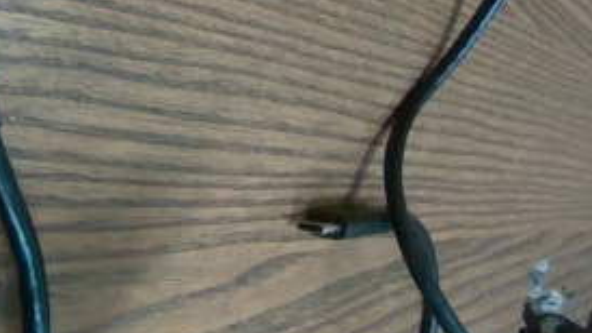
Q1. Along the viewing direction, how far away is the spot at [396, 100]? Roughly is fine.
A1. About 8in

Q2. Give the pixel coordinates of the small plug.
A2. [340, 223]

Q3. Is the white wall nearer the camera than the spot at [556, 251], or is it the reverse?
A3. Not in view

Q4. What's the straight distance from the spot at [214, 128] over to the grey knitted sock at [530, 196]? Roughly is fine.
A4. Grey knitted sock not found

